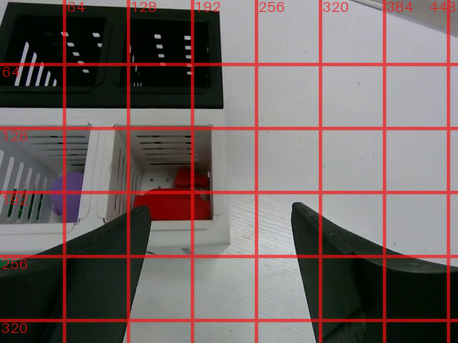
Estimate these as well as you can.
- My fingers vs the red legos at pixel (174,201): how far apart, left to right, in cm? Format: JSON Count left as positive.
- {"left_cm": 4.2}
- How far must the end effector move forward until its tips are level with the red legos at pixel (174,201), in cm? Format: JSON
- {"result_cm": 5.5}
